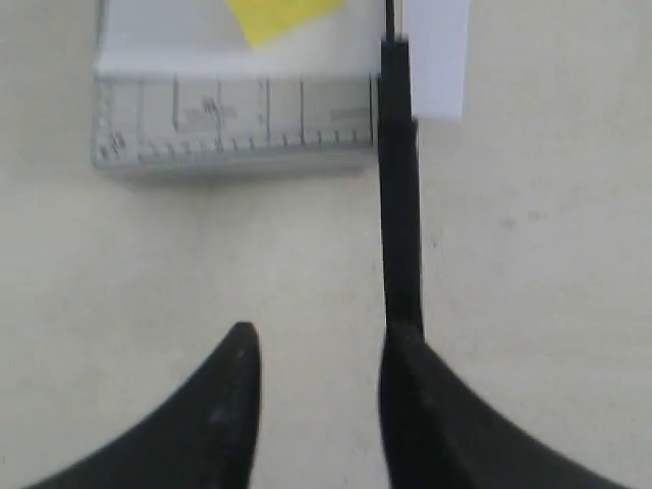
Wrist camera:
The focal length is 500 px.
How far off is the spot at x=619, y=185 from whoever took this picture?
289 mm.
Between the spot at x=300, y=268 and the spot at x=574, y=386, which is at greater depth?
The spot at x=300, y=268.
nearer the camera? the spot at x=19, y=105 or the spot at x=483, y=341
The spot at x=483, y=341.
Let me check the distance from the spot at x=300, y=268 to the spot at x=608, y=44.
232 mm.
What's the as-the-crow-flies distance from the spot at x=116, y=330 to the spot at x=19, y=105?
191 mm.
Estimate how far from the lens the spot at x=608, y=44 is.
306 mm.
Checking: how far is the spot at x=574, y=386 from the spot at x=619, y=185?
116 mm.
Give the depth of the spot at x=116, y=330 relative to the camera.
327 mm.
